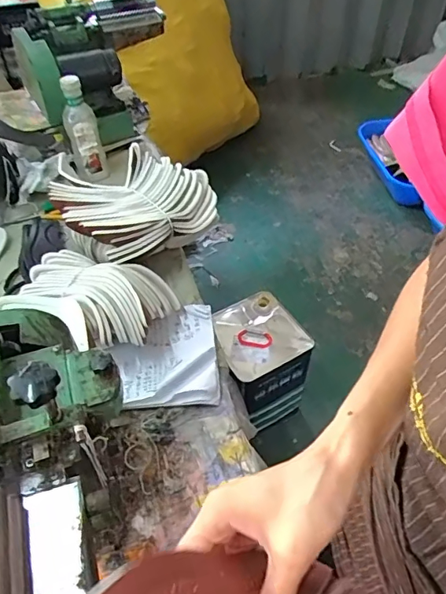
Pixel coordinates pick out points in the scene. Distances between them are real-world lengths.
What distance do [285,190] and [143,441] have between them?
5.822 feet

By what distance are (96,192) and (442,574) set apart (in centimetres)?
78.1

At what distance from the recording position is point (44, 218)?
1068 mm

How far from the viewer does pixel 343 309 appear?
1.781 m

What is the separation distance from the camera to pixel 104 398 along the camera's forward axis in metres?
0.475

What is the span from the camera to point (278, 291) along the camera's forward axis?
187.2 cm

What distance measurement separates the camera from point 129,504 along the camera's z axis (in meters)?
0.615

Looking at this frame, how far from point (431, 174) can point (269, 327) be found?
0.967 metres

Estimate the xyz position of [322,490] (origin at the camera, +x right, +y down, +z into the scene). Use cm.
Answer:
(5.8, 11.3, 27.2)

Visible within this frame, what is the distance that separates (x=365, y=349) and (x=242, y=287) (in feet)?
1.775

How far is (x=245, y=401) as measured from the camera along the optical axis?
1244mm

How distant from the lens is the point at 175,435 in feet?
2.220

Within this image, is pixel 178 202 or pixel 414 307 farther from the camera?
pixel 178 202

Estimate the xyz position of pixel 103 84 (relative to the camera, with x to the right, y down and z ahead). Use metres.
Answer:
(-0.320, -0.569, 1.264)

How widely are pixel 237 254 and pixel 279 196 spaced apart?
1.325 feet

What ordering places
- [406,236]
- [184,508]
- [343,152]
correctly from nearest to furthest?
[184,508] → [406,236] → [343,152]

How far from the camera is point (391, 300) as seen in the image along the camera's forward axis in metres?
1.800

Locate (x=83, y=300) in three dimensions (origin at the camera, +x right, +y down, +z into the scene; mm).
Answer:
(-219, 6, 740)

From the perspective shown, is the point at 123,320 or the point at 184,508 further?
the point at 123,320

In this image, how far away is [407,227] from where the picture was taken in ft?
6.869

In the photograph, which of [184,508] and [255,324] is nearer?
[184,508]

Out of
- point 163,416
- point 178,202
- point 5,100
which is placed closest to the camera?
point 163,416

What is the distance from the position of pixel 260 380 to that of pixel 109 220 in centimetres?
58.4
